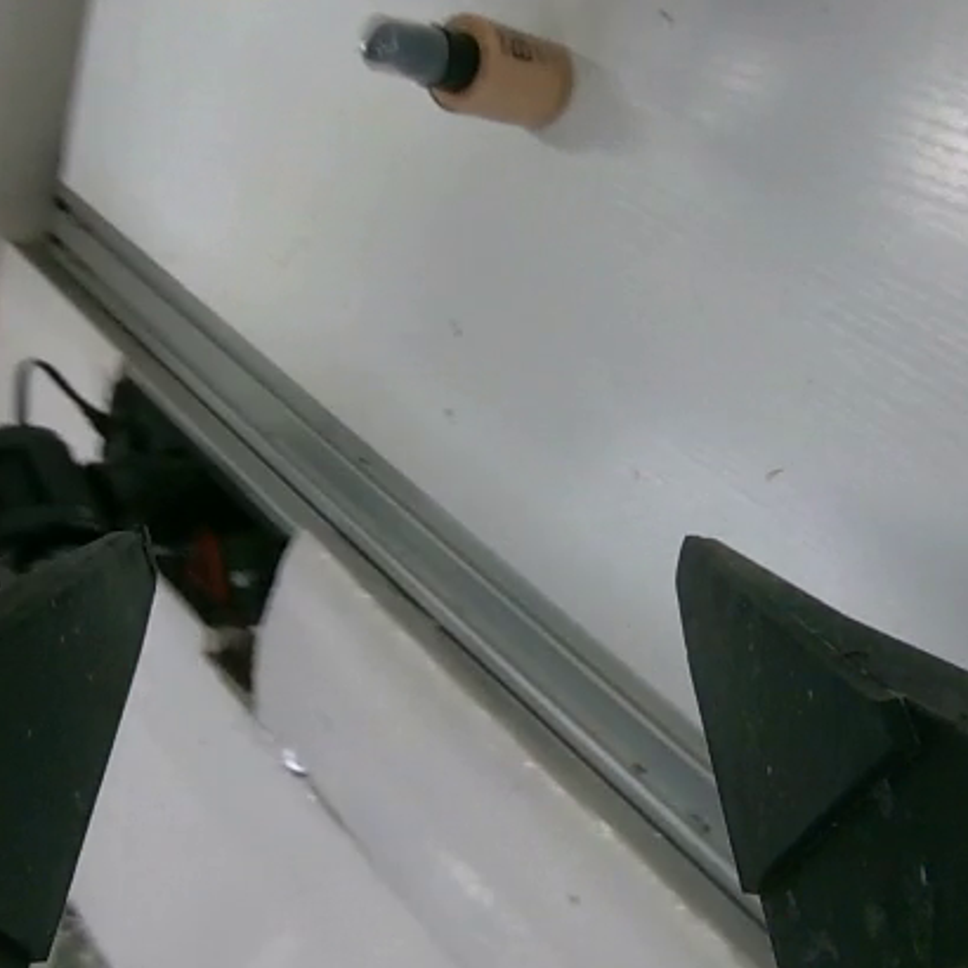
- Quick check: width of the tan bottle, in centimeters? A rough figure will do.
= 3
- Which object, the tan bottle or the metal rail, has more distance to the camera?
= metal rail
